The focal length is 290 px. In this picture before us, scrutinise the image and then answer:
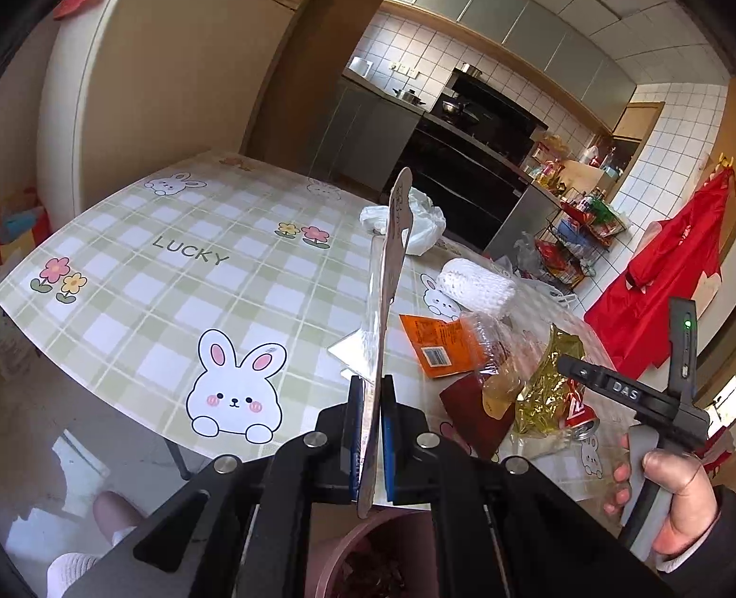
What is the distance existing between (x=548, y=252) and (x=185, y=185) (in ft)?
5.885

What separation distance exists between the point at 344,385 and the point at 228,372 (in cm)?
9.7

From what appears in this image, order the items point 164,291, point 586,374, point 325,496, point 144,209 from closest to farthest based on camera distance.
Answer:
point 325,496 → point 586,374 → point 164,291 → point 144,209

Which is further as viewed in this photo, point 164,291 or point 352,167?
point 352,167

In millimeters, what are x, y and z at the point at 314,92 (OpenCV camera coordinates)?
(-166, -638, 725)

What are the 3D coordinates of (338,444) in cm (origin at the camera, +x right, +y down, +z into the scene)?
(-0.9, 4.4, 8.0)

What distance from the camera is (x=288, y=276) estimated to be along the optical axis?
312 mm

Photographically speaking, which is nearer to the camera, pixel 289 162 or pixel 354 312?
pixel 354 312

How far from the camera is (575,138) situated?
1.843 meters

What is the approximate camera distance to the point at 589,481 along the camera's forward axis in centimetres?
25.3

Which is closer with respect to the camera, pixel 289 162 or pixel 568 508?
pixel 568 508

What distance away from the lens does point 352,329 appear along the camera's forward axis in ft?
0.961

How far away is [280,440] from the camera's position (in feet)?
0.584

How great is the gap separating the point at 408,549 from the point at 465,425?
1.005ft

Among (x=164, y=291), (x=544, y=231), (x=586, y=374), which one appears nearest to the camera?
(x=586, y=374)

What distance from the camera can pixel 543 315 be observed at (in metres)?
0.591

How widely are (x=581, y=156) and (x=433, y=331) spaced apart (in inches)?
100.43

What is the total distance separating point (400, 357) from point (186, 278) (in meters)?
0.229

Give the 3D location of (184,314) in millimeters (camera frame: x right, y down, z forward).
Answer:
(-158, 12, 216)

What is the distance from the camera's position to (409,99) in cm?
199.3

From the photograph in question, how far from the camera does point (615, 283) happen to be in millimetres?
920

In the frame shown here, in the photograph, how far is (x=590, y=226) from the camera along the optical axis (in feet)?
4.145

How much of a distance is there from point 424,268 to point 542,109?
255.6 cm
